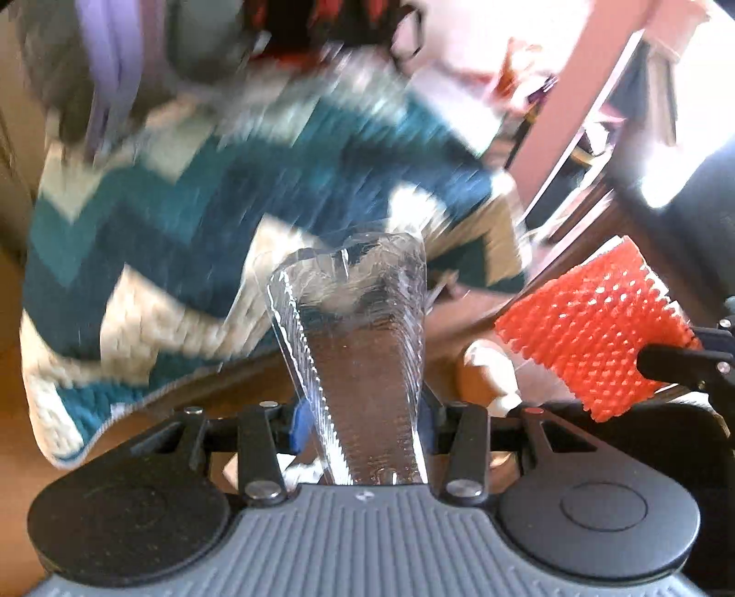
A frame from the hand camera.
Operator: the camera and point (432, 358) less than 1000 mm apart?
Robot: yep
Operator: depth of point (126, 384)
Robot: 333 mm
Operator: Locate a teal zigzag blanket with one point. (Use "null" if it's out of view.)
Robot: (193, 220)
